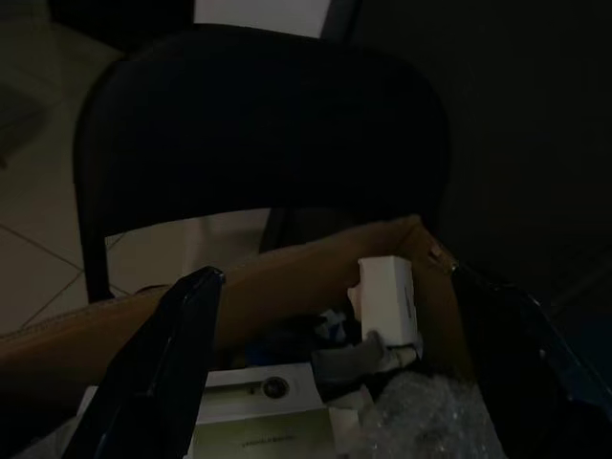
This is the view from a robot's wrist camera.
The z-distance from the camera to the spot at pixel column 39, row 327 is 26.2 centimeters.
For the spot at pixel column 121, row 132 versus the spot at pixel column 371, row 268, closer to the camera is the spot at pixel column 121, row 132.
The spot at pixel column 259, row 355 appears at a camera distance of 42.0 centimeters.
